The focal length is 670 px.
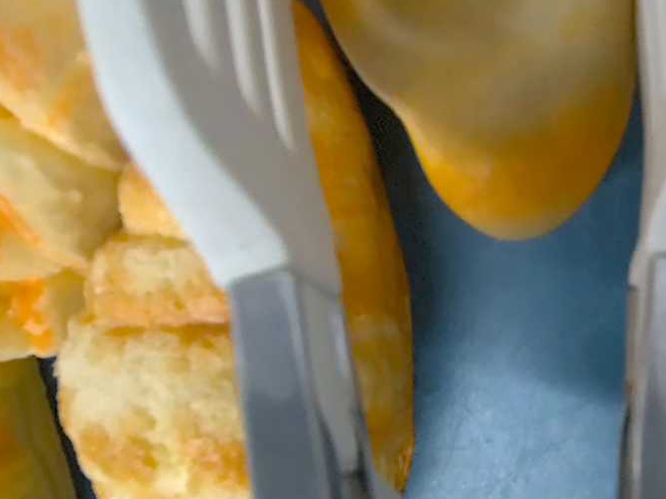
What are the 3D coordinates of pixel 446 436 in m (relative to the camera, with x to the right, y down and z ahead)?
(0.025, 0.040, 0.146)

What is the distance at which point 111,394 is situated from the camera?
12.2 cm

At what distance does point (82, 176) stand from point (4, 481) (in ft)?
0.262

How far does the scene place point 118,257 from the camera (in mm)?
130

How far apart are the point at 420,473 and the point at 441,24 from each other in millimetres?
94

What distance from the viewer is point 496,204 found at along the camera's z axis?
10.8cm

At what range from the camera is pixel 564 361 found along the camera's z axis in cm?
13.1

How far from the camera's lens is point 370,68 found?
4.25 inches

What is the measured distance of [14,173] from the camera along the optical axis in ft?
0.451

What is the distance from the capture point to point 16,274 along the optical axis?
148 millimetres

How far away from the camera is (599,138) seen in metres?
0.103

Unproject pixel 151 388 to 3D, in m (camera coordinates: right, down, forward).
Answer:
(-0.028, 0.022, 0.118)

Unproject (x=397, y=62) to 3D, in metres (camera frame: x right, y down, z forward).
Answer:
(0.010, -0.026, 0.104)

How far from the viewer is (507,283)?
0.135 meters

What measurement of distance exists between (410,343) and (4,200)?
75 millimetres
